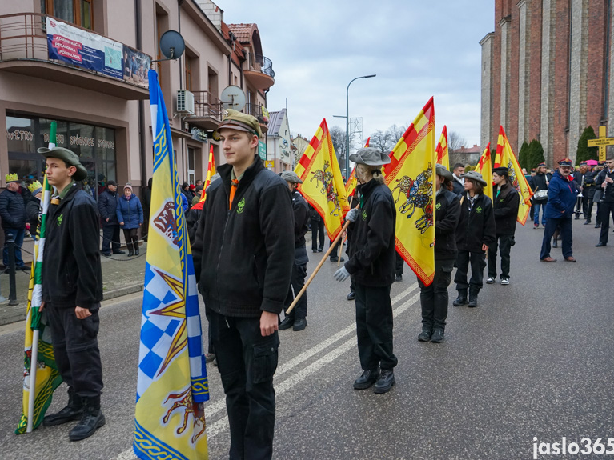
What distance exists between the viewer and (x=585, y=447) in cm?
326

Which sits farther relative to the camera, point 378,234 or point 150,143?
point 150,143

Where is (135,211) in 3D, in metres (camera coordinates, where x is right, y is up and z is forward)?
(-4.45, 0.48, 13.34)

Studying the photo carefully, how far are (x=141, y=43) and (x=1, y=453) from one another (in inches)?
571

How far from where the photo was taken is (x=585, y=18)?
1379 inches

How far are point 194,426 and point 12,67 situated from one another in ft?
34.6

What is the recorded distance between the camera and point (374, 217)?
4151 millimetres

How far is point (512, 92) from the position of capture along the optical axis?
1993 inches

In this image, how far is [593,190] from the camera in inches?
704

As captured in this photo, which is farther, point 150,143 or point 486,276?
point 150,143

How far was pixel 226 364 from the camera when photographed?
117 inches

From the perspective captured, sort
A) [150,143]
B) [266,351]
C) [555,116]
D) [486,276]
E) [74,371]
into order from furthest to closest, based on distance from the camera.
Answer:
1. [555,116]
2. [150,143]
3. [486,276]
4. [74,371]
5. [266,351]

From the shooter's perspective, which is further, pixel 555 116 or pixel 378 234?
pixel 555 116

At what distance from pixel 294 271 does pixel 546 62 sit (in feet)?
140

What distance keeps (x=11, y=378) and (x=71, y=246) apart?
2.05 meters

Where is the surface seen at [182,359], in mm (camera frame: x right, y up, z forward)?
(-701, -728, 2882)

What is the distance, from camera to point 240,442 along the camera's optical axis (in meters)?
3.00

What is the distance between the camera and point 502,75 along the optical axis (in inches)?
2082

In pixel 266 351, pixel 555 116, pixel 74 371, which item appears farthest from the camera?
pixel 555 116

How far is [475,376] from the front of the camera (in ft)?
14.8

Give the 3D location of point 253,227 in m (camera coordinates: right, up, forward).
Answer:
(-0.29, 0.01, 2.82)

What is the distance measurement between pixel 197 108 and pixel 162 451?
19114 millimetres

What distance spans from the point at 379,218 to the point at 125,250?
11.6m
